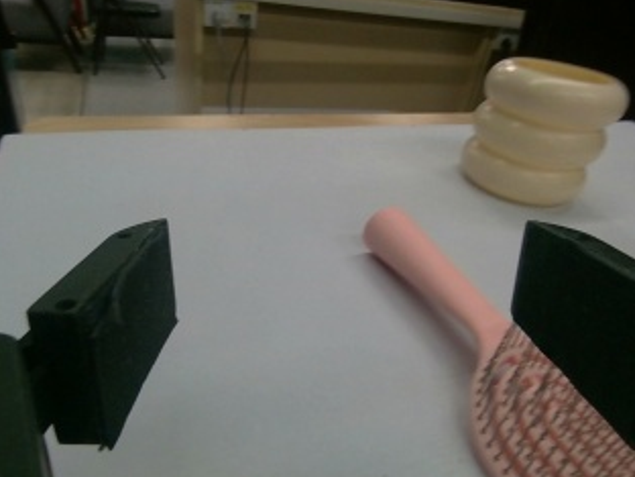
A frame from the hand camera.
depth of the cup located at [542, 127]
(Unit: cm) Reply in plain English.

The depth is 34.0 cm.

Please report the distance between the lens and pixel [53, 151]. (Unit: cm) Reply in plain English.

Close to 34.1 cm.

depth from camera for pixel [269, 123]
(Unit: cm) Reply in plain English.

50.0 cm or so.

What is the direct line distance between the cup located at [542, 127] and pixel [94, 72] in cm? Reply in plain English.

About 324.3 cm, straight-line.

